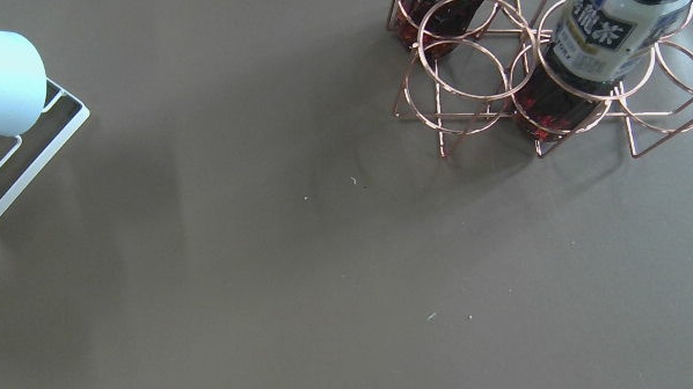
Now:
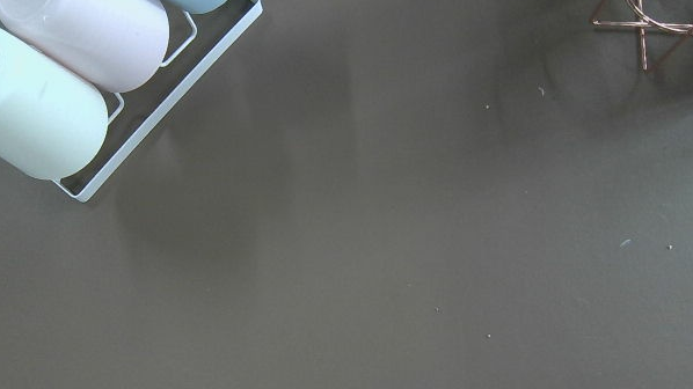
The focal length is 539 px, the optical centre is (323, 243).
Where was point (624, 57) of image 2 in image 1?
[425, 145]
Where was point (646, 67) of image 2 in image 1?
[443, 153]
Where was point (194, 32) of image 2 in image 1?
[18, 142]
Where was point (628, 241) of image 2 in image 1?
[434, 315]
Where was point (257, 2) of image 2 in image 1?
[83, 107]
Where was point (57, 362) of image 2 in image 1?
out of view
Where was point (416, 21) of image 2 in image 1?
[238, 118]
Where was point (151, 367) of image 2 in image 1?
out of view
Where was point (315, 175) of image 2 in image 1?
[147, 273]
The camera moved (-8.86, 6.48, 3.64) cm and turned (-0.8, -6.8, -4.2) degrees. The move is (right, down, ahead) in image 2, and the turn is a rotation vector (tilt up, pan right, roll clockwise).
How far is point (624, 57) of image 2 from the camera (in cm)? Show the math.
Same point in image 1: (425, 145)
Lens distortion: small
Without the rotation = (425, 145) rotated by (0.8, 6.8, 4.2) degrees = (501, 144)
Disparity in x = 501 - 624 = -123 px
Pixels from centre = 501 - 323 = 178 px
Depth = (focal length · move right - pixels from centre · move ahead) / disparity = (539 · (-8.86) - 178 · 3.64) / (-123) = (-4775.54 - 647.92) / (-123) = -5423.46 / (-123) = 44.1 cm
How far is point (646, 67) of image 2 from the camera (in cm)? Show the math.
Same point in image 1: (443, 153)
Lens distortion: small
Without the rotation = (443, 153) rotated by (0.8, 6.8, 4.2) degrees = (520, 154)
Disparity in x = 520 - 646 = -126 px
Pixels from centre = 520 - 323 = 197 px
Depth = (focal length · move right - pixels from centre · move ahead) / disparity = (539 · (-8.86) - 197 · 3.64) / (-126) = (-4775.54 - 717.08) / (-126) = -5492.62 / (-126) = 43.6 cm
